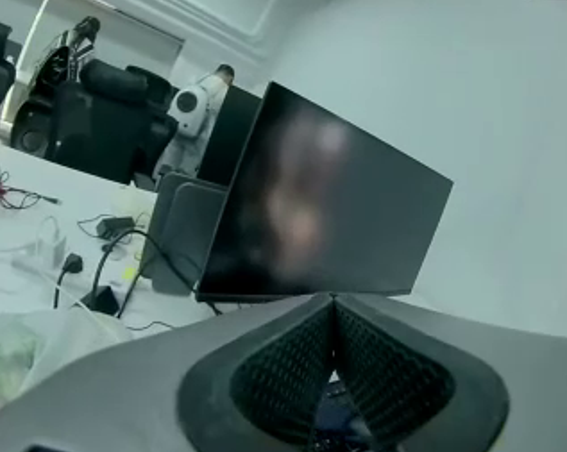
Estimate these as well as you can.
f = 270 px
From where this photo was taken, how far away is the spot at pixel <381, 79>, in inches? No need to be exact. 57 in, roughly.
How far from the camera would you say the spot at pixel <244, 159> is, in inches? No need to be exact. About 15 in from the camera.
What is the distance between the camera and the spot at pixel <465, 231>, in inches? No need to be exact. It's roughly 38 in from the lens.
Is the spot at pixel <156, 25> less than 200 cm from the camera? No
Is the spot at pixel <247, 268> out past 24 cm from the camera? Yes
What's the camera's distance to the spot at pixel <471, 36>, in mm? About 953 mm.
